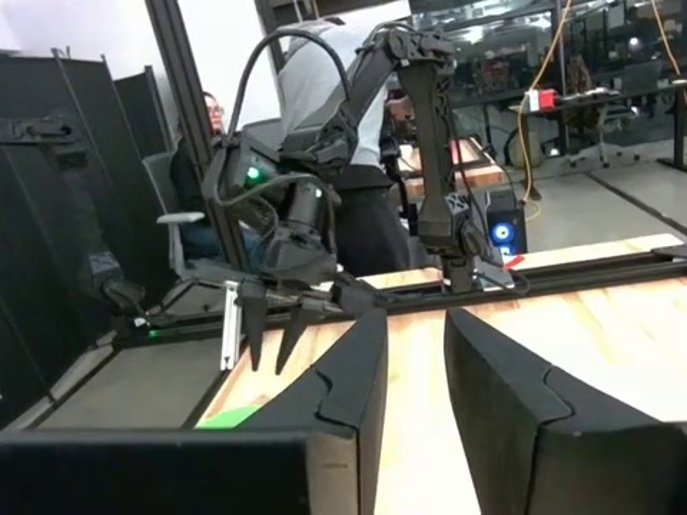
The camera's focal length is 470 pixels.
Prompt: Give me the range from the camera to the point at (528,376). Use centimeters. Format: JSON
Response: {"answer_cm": 7.0}

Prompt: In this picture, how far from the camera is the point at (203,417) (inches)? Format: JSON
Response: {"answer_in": 24.4}

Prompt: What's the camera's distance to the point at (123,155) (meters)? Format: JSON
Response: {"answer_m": 3.289}

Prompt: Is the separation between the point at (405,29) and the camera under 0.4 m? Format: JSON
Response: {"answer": false}

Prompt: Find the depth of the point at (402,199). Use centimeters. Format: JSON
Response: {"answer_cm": 163.6}

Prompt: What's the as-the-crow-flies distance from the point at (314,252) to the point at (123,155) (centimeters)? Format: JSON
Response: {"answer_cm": 326.7}

